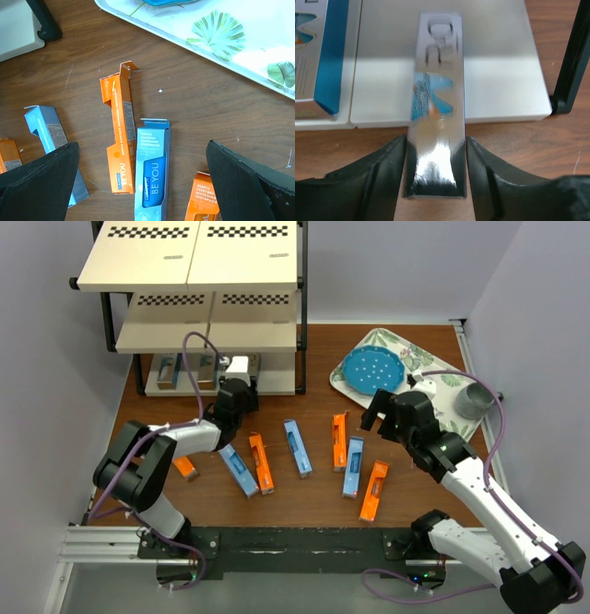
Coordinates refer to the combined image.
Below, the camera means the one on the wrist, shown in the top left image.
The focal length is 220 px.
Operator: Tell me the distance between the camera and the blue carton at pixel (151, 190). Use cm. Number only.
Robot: 28.5
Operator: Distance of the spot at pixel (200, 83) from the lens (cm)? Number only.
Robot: 30.0
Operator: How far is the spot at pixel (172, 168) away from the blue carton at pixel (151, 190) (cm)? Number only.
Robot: 4.3
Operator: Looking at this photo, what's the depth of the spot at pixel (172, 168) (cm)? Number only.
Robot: 30.6
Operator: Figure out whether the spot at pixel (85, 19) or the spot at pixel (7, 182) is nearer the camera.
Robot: spot at pixel (7, 182)
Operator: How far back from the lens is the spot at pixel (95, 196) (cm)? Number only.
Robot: 34.2
